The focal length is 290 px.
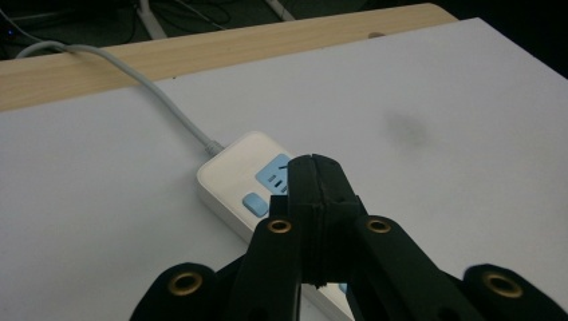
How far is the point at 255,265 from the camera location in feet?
0.19

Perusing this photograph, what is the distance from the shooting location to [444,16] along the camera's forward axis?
0.57 meters

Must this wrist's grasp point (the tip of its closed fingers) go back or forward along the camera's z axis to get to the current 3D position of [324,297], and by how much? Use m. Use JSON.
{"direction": "forward", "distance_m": 0.067}

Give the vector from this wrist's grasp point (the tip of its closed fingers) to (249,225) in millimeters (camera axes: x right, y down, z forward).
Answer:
(-33, 36, 82)

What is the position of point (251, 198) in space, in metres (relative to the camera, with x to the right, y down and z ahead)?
(-0.023, 0.027, 0.204)

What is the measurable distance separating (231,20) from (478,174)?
1.50 m

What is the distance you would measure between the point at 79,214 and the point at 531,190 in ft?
1.41

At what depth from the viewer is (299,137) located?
28.7 centimetres

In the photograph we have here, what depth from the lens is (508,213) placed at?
0.29 meters

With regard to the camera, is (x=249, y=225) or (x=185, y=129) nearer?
(x=249, y=225)

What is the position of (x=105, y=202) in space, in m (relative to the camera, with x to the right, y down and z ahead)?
(-0.131, 0.031, 0.212)

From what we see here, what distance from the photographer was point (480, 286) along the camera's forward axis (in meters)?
0.06

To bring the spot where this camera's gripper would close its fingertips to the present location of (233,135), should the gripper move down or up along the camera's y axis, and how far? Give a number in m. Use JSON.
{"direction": "up", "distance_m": 0.031}

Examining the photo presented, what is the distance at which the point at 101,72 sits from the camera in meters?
0.30

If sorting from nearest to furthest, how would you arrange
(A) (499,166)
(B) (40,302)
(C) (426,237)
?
(B) (40,302) < (C) (426,237) < (A) (499,166)

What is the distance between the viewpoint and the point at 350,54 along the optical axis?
1.274 ft

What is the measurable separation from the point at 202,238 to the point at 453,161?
0.885ft

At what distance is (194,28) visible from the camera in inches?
55.68

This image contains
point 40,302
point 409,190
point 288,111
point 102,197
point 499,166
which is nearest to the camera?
point 40,302

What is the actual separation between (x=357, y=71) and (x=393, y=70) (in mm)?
58

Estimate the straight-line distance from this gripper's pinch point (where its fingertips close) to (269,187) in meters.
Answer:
0.10

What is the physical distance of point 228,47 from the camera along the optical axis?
37.4cm

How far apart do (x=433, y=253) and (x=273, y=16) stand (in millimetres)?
1654

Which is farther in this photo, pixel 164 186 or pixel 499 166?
pixel 499 166

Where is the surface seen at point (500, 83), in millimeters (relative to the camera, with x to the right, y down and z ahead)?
(321, -115, 429)

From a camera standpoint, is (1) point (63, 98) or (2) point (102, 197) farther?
(1) point (63, 98)

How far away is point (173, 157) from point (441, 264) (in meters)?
0.24
